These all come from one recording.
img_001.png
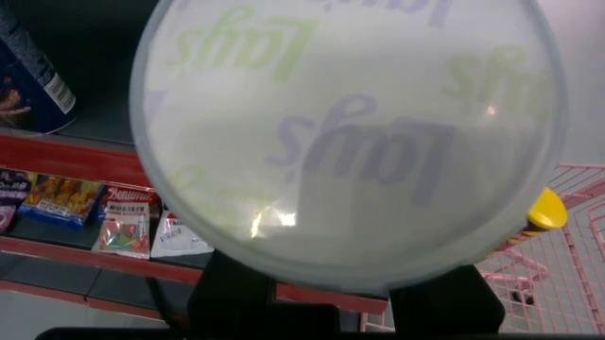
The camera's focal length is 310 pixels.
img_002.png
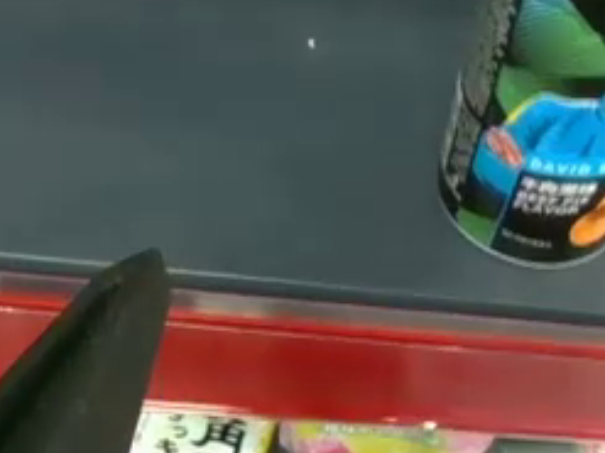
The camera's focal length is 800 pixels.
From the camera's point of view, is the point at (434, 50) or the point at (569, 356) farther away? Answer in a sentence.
Of the pair the point at (569, 356) and the point at (434, 50), the one farther out is the point at (434, 50).

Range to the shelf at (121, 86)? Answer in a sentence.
The distance between the lens and the shelf at (121, 86) is 11.5 inches.

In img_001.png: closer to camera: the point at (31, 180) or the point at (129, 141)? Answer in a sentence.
Looking at the point at (31, 180) and the point at (129, 141), the camera sits closer to the point at (129, 141).

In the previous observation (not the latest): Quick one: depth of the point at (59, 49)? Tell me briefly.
The point at (59, 49) is at a depth of 15.3 inches.

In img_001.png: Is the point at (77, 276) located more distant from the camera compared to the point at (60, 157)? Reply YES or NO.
YES

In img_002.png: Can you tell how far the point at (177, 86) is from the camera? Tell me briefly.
The scene depth at the point at (177, 86) is 11.5 inches.

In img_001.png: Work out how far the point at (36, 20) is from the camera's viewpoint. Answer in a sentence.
Seen from the camera, the point at (36, 20) lies at a depth of 16.4 inches.

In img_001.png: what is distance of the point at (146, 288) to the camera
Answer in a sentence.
The camera sees the point at (146, 288) at a depth of 40.2 inches.

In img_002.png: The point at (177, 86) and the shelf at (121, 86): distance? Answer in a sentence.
distance from the point at (177, 86) to the shelf at (121, 86) is roughly 0.7 inches

